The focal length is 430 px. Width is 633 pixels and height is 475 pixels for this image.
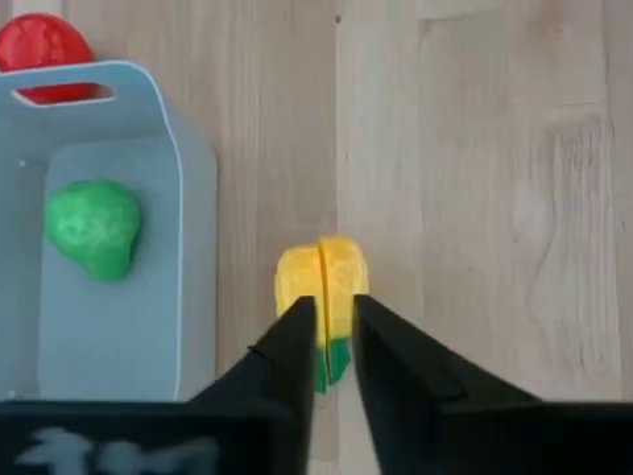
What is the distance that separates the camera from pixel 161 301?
256mm

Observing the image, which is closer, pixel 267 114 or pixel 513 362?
pixel 513 362

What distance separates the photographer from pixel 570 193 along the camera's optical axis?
228 millimetres

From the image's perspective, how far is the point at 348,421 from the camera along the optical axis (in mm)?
236

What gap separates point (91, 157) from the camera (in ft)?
0.886

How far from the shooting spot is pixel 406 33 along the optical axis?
0.248 metres

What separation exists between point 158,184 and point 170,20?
0.109 m

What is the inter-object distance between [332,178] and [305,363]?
187 millimetres

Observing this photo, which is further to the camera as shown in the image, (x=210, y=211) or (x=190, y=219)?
(x=210, y=211)

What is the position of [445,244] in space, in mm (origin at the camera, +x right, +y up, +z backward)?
(69, -4, -236)

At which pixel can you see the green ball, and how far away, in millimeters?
(94, 227), 219 millimeters

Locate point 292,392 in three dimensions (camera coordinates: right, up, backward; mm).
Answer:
(-4, -22, -60)

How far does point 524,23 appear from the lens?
23.9 cm

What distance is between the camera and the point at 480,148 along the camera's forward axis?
237 millimetres

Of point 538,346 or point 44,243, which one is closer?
point 538,346

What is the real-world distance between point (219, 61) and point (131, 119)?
0.070 m

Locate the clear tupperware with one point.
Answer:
(197, 198)

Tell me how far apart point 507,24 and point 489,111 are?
0.163 ft

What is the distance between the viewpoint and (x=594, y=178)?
0.745 feet
